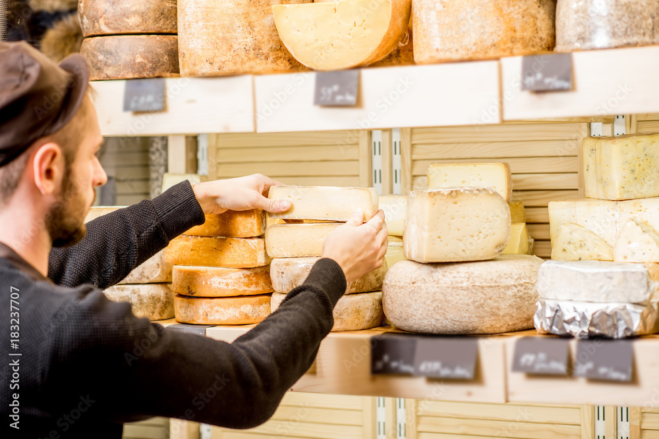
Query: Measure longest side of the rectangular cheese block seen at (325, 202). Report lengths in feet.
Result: 0.7 feet
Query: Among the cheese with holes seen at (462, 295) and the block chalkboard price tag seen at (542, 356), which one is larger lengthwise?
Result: The cheese with holes
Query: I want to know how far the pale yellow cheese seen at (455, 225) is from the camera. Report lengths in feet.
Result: 6.1 feet
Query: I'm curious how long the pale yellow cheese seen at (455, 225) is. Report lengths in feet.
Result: 0.7 feet
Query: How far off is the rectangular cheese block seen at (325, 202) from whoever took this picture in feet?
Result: 6.4 feet
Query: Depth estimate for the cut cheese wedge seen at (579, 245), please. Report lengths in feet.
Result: 6.6 feet
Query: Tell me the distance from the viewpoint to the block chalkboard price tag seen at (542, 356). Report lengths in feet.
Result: 5.7 feet
